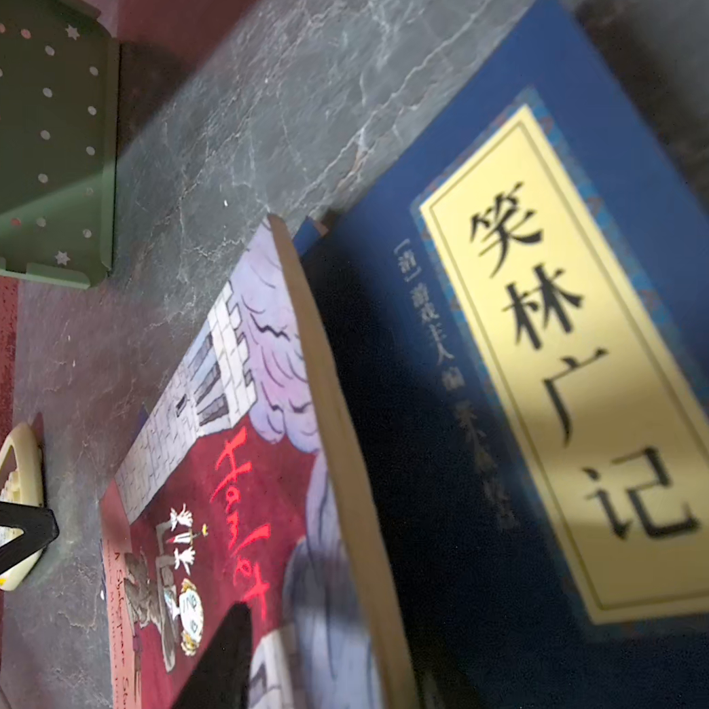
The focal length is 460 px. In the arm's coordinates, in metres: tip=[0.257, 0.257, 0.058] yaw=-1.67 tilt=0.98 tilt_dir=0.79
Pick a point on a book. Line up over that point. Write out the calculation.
Book: at (238, 513)
Where the gripper would land: (321, 634)
Gap right in the picture: about -0.035 m
Gap up in the picture: about 0.018 m
Picture right, in the arm's axes = (cos(yaw), sin(yaw)) = (cos(-1.67), sin(-1.67)) = (-0.099, -0.995)
Picture up, in the arm's axes = (-sin(yaw), cos(yaw)) = (0.995, -0.099)
Move = gap right * picture right + gap up * picture up = -0.035 * (-0.099, -0.995) + 0.018 * (0.995, -0.099) = (0.021, 0.033) m
Goal = tip + move = (0.257, 0.257) + (0.021, 0.033) = (0.278, 0.290) m
Length of the move = sqrt(0.021^2 + 0.033^2) = 0.039 m
Lined up before the move (within 0.02 m)? 0.039 >= 0.02, so no
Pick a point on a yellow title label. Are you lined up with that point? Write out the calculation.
Yellow title label: at (668, 544)
Where the gripper would land: (321, 634)
Gap right in the picture: about 0.054 m
Gap up in the picture: about 0.022 m
Picture right, in the arm's axes = (cos(yaw), sin(yaw)) = (cos(-1.67), sin(-1.67)) = (-0.099, -0.995)
Picture up, in the arm's axes = (-sin(yaw), cos(yaw)) = (0.995, -0.099)
Move = gap right * picture right + gap up * picture up = 0.054 * (-0.099, -0.995) + 0.022 * (0.995, -0.099) = (0.017, -0.056) m
Goal = tip + move = (0.257, 0.257) + (0.017, -0.056) = (0.274, 0.201) m
Length of the move = sqrt(0.017^2 + (-0.056)^2) = 0.059 m
Lined up (within 0.02 m)? 0.059 >= 0.02, so no
